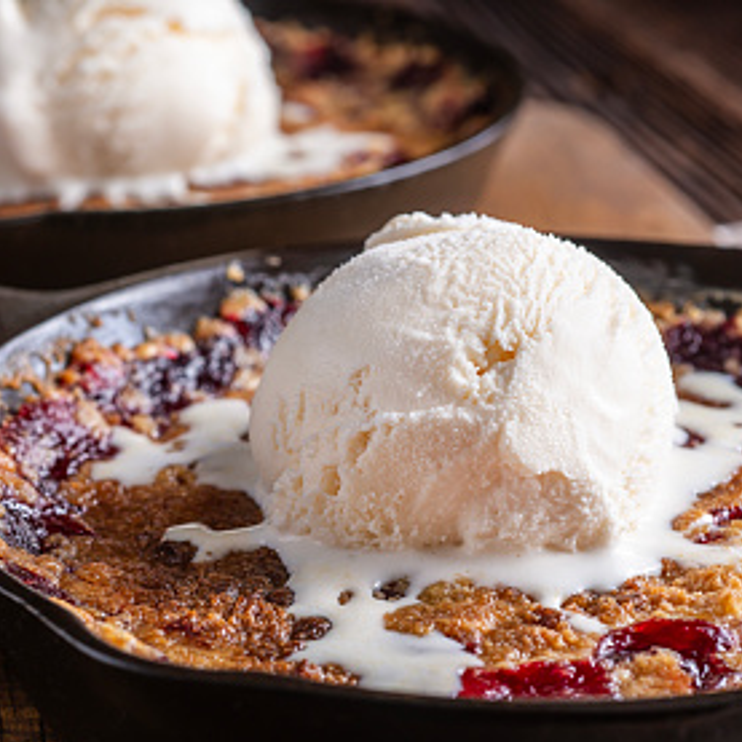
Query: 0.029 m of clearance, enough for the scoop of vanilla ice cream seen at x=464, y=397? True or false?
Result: false
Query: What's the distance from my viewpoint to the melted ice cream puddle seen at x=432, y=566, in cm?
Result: 33.2
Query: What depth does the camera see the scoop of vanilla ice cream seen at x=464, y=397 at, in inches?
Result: 13.1
